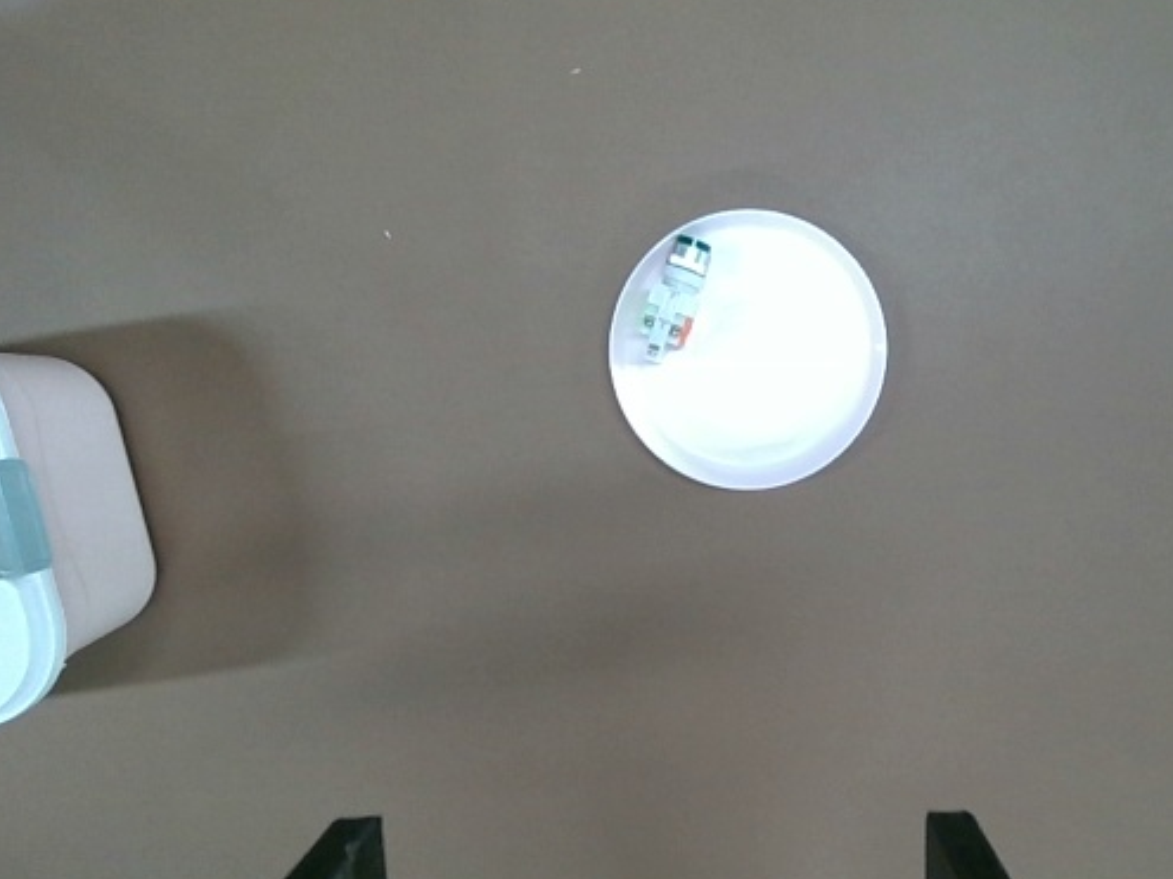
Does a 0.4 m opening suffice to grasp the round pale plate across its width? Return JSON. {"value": true}
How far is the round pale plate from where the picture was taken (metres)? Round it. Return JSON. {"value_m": 0.63}
